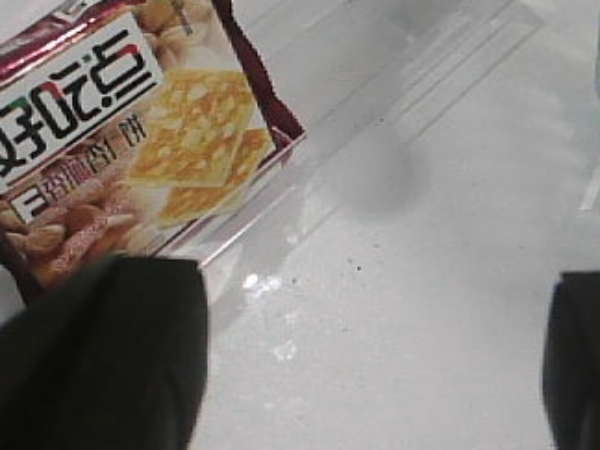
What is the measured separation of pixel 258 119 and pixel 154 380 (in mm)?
334

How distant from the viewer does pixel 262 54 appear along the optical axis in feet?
1.667

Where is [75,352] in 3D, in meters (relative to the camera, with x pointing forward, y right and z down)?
(0.098, -0.023, 0.013)

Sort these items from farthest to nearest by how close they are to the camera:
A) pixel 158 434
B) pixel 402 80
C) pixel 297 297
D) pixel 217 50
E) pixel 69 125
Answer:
pixel 402 80
pixel 297 297
pixel 217 50
pixel 69 125
pixel 158 434

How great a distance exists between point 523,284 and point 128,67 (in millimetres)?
198

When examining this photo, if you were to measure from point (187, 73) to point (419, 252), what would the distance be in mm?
136

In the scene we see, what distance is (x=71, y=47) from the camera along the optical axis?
13.79 inches

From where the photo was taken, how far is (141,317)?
4.13 inches

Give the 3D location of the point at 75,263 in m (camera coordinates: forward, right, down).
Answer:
(0.388, -0.091, 0.015)

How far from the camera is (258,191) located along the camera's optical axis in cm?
44.5

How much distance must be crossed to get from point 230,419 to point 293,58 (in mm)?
206

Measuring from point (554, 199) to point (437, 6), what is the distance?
0.483 ft

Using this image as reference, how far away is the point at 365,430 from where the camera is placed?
1.263 feet

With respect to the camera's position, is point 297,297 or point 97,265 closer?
point 97,265

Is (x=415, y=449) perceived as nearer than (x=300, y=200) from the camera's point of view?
Yes

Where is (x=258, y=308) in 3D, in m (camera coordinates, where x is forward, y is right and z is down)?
(0.421, -0.018, 0.037)

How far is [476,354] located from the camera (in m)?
0.397

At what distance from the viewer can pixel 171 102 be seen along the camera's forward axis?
0.387m

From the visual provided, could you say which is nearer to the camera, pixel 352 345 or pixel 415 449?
pixel 415 449

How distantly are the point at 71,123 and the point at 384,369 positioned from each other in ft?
0.542

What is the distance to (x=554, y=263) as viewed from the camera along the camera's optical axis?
1.366ft

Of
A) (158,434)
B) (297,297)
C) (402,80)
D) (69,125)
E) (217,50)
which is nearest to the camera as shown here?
(158,434)

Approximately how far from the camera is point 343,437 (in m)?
0.385
